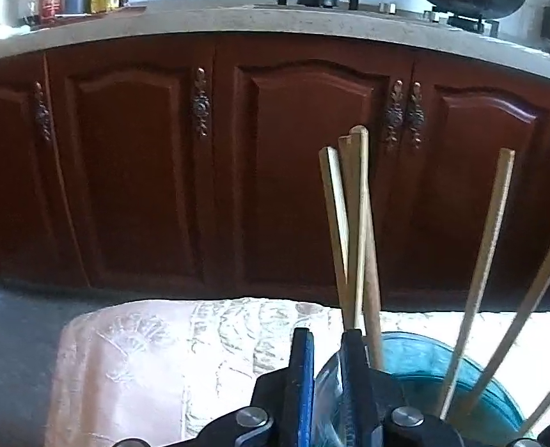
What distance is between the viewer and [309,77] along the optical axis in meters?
0.742

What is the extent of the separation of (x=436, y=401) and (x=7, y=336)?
47.36 inches

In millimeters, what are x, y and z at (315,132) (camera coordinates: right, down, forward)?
(81, -188, 799)

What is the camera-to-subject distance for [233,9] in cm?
66.7

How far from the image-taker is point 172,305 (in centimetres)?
31.3

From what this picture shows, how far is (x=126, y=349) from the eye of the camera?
0.914 feet

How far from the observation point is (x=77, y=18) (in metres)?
0.885

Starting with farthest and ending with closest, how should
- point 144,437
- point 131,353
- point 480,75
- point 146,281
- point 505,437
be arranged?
point 146,281, point 480,75, point 131,353, point 144,437, point 505,437

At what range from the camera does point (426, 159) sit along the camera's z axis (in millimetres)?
809

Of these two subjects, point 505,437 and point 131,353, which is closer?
point 505,437

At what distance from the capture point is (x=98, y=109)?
78.9cm

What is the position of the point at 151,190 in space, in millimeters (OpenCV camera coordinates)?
(-288, -77, 886)

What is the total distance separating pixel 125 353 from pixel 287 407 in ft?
0.759

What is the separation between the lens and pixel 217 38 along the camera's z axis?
2.327 feet

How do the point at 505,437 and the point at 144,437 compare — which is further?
the point at 144,437

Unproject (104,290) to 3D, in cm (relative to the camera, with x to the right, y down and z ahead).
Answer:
(-49.3, 18.1, 105.0)

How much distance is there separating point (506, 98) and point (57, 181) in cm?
106.0

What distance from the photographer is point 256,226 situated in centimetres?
92.4

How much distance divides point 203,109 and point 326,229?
39.0 cm

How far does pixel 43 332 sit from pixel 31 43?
0.770 metres

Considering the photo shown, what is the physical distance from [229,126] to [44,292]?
2.703 ft

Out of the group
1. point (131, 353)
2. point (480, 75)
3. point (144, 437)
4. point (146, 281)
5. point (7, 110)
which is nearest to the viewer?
point (144, 437)
